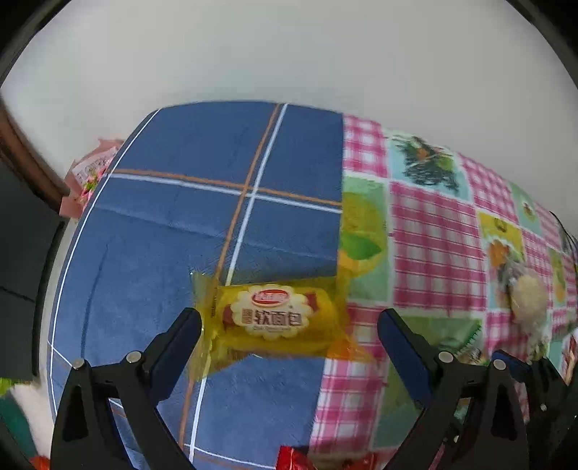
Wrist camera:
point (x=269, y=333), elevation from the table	4.6 cm
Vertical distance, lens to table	16.2 cm
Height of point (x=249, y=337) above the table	4.7 cm
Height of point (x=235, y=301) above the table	4.3 cm
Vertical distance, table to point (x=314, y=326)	4.0 cm
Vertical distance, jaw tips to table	2.8 cm
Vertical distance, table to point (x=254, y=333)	4.7 cm
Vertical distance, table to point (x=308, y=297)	3.7 cm
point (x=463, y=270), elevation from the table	0.0 cm
